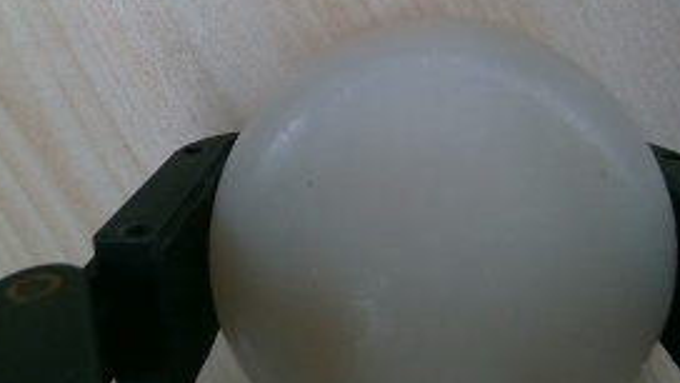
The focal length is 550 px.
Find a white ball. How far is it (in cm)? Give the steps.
Position in the image: (446, 231)
Edge pixels: (213, 224), (671, 224)
Apparent size = 671 - 213 = 458 px
True size ≈ 6.2 cm
Depth = focal length * true size / apparent size = 550 * 6.2 / 458 = 7.4 cm
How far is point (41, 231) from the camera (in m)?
0.11
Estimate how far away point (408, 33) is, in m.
0.07
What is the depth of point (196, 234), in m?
0.07
